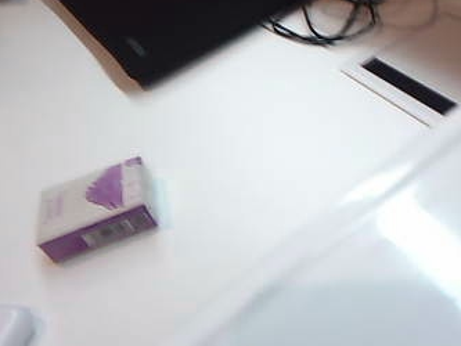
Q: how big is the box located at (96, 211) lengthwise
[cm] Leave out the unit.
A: 7.8
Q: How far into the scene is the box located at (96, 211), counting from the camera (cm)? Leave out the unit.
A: 42.5
